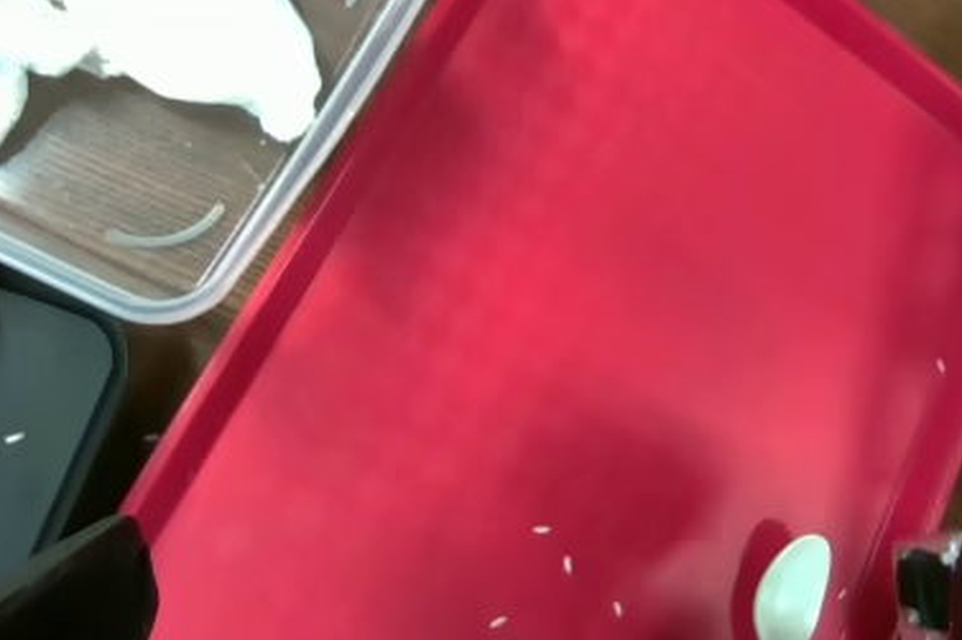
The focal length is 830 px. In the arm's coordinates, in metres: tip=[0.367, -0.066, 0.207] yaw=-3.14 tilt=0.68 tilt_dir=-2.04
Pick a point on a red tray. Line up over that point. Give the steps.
Red tray: at (623, 325)
Going straight down, the gripper lands at: (347, 434)
Gap right in the picture ≈ 0.108 m
Gap up in the picture ≈ 0.043 m
Picture right, in the arm's axes = (cos(yaw), sin(yaw)) = (cos(-3.14), sin(-3.14)) = (-1.000, -0.002)
Picture up, in the arm's axes = (-sin(yaw), cos(yaw)) = (0.002, -1.000)
Move = gap right × picture right + gap up × picture up = 0.108 × (-1.000, -0.002) + 0.043 × (0.002, -1.000) = (-0.108, -0.043) m
New position = tip + move = (0.367, -0.066) + (-0.108, -0.043) = (0.259, -0.109) m
Length of the move = √((-0.108)² + (-0.043)²) = 0.116 m
Lined up to begin with (within 0.02 m)? 0.116 ≥ 0.02, so no
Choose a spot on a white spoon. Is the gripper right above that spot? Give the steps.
White spoon: at (794, 585)
Going straight down, the gripper lands at: (347, 434)
Gap right in the picture ≈ 0.186 m
Gap up in the picture ≈ -0.064 m
Picture right, in the arm's axes = (cos(yaw), sin(yaw)) = (cos(-3.14), sin(-3.14)) = (-1.000, -0.002)
Picture up, in the arm's axes = (-sin(yaw), cos(yaw)) = (0.002, -1.000)
Move = gap right × picture right + gap up × picture up = 0.186 × (-1.000, -0.002) + (-0.064) × (0.002, -1.000) = (-0.186, 0.064) m
New position = tip + move = (0.367, -0.066) + (-0.186, 0.064) = (0.181, -0.002) m
Length of the move = √((-0.186)² + 0.064²) = 0.197 m
Lined up (within 0.02 m)? 0.197 ≥ 0.02, so no
